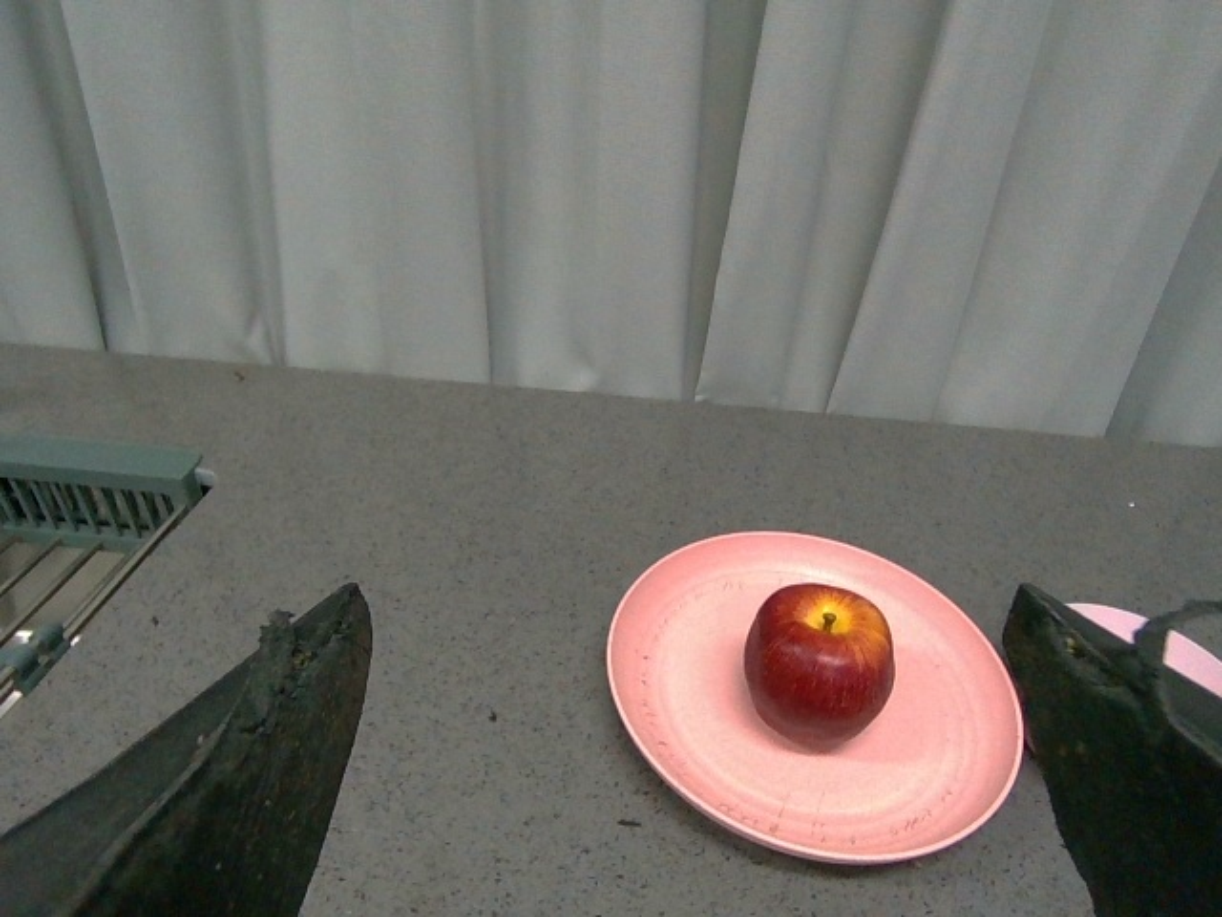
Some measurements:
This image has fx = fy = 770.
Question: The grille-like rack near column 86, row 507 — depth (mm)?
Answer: About 612 mm.

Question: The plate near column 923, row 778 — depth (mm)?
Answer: About 400 mm.

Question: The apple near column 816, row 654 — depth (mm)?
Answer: About 377 mm.

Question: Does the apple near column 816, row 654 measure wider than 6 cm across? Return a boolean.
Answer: True

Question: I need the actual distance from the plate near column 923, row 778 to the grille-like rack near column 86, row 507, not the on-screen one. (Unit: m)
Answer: About 0.640 m.

